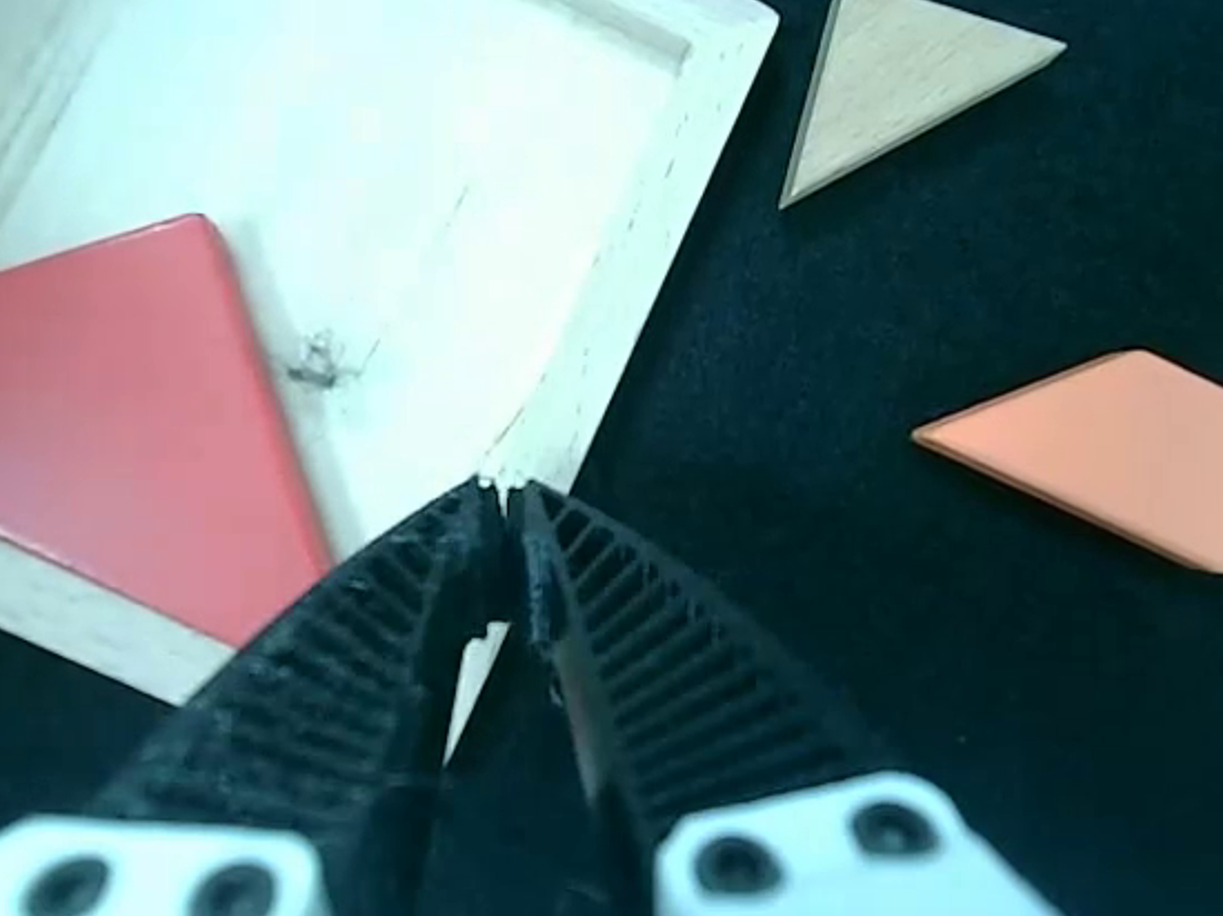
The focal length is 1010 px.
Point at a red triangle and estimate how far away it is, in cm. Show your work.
Location: (87, 416)
Endpoints: (27, 265), (134, 599)
Size in the image = sqrt((134 - 27)^2 + (599 - 265)^2) = 351 px
Actual size ≈ 5.0 cm
Depth = focal length * actual size / size in the image = 1010 * 5.0 / 351 = 14.4 cm
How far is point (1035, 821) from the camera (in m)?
0.153
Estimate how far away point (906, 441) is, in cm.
15.5
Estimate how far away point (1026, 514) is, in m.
0.156
